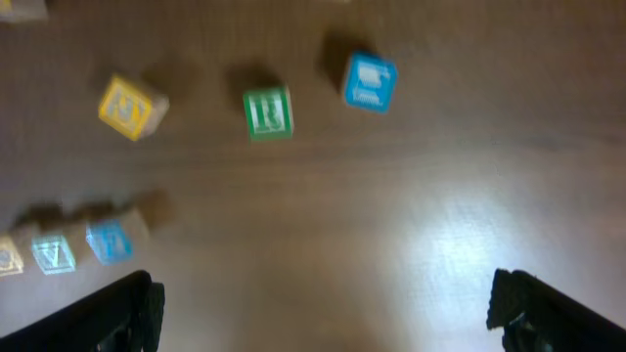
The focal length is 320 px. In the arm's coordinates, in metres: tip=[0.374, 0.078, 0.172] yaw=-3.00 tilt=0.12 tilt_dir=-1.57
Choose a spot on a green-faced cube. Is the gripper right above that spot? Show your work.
Green-faced cube: pixel (266, 103)
Where the gripper would land: (308, 150)
Error right in the image ~ -0.029 m
Error up in the image ~ 0.042 m
Image right, in the arm's axes = (cos(yaw), sin(yaw)) = (cos(-3.00), sin(-3.00)) = (-0.990, -0.141)
Image up, in the arm's axes = (-sin(yaw), cos(yaw)) = (0.141, -0.990)
Move = error right * image right + error up * image up = -0.029 * (-0.990, -0.141) + 0.042 * (0.141, -0.990) = (0.035, -0.037) m
New position = tip + move = (0.374, 0.078) + (0.035, -0.037) = (0.409, 0.041) m
Distance to move = sqrt(0.035**2 + (-0.037)**2) = 0.051 m
Lined up (within 0.02 m)? 0.051 >= 0.02, so no
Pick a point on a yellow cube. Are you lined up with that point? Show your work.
Yellow cube: pixel (133, 107)
Where the gripper would land: (308, 150)
Error right in the image ~ -0.124 m
Error up in the image ~ 0.040 m
Image right, in the arm's axes = (cos(yaw), sin(yaw)) = (cos(-3.00), sin(-3.00)) = (-0.990, -0.141)
Image up, in the arm's axes = (-sin(yaw), cos(yaw)) = (0.141, -0.990)
Move = error right * image right + error up * image up = -0.124 * (-0.990, -0.141) + 0.040 * (0.141, -0.990) = (0.128, -0.022) m
New position = tip + move = (0.374, 0.078) + (0.128, -0.022) = (0.502, 0.056) m
Distance to move = sqrt(0.128**2 + (-0.022)**2) = 0.130 m
Lined up (within 0.02 m)? 0.130 >= 0.02, so no
